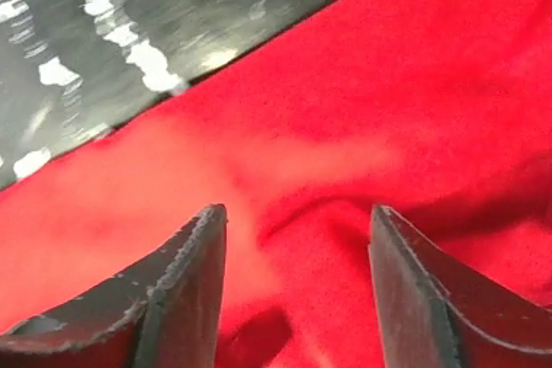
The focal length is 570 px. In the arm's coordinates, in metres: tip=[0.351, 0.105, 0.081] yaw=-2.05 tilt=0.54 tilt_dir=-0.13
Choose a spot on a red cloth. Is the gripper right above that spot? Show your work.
Red cloth: pixel (539, 88)
Spot straight below the gripper: (333, 136)
Gap right in the image ≈ 0.069 m
Gap up in the image ≈ 0.022 m
Image right, in the arm's axes = (cos(yaw), sin(yaw)) = (cos(-2.05), sin(-2.05)) = (-0.461, -0.887)
Image up, in the arm's axes = (-sin(yaw), cos(yaw)) = (0.887, -0.461)
Move = gap right × image right + gap up × image up = 0.069 × (-0.461, -0.887) + 0.022 × (0.887, -0.461) = (-0.012, -0.071) m
Goal = tip + move = (0.351, 0.105) + (-0.012, -0.071) = (0.339, 0.034) m
Distance to move = √((-0.012)² + (-0.071)²) = 0.072 m
Lined up (within 0.02 m)? 0.072 ≥ 0.02, so no
